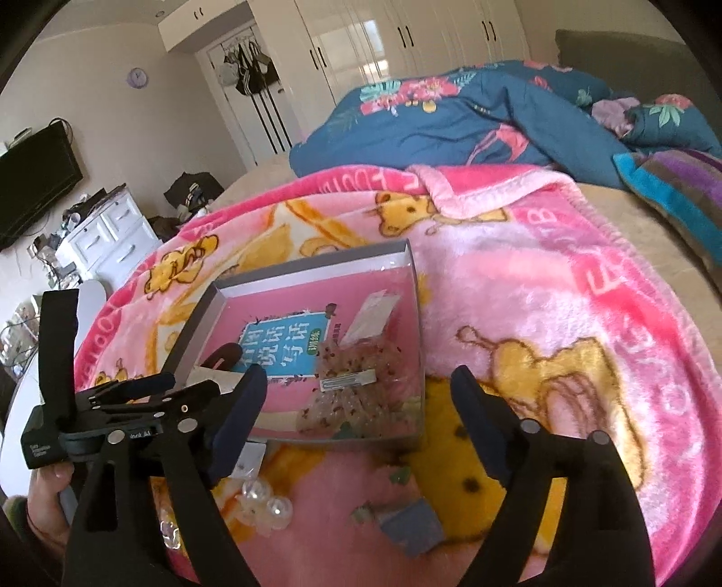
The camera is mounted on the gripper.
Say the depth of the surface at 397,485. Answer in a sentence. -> The surface at 397,485 has a depth from the camera of 14.0 cm.
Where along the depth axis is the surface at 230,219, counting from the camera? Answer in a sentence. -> Measured from the camera, the surface at 230,219 is 63.8 cm away.
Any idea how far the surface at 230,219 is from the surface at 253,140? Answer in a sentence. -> In the real scene, the surface at 230,219 and the surface at 253,140 are separated by 294.6 cm, point to point.
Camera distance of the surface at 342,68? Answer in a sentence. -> In this image, the depth of the surface at 342,68 is roughly 183.7 cm.
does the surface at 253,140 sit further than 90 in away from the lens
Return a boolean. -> true
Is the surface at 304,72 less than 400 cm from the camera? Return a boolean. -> true
